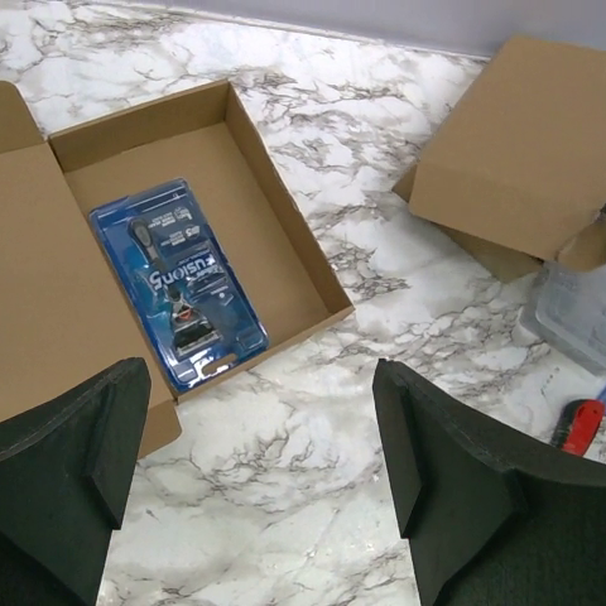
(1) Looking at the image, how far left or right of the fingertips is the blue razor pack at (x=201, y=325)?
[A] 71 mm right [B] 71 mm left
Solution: B
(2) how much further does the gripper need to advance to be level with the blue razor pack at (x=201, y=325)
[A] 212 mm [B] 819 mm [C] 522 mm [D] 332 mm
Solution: A
